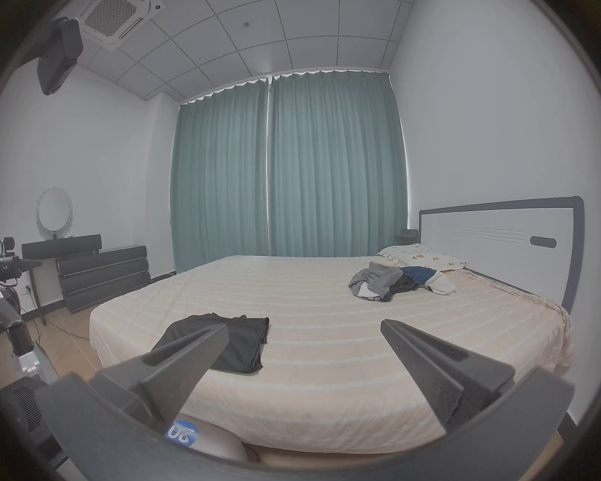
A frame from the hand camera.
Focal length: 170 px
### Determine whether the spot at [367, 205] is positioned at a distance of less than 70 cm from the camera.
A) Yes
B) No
B)

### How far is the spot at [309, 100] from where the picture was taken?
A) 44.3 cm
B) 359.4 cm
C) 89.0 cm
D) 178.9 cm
D)

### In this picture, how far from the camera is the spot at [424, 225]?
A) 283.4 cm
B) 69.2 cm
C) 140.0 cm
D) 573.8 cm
C)

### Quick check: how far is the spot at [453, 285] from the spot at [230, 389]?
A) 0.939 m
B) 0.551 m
A)

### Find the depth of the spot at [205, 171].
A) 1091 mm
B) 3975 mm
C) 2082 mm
C)

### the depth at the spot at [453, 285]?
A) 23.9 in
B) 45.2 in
A)

